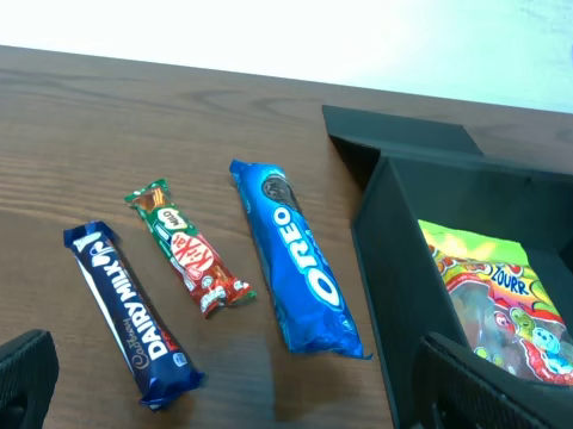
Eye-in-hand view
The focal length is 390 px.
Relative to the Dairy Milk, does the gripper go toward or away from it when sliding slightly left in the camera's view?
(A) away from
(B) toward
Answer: (B)
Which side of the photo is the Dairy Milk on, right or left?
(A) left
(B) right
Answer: (A)
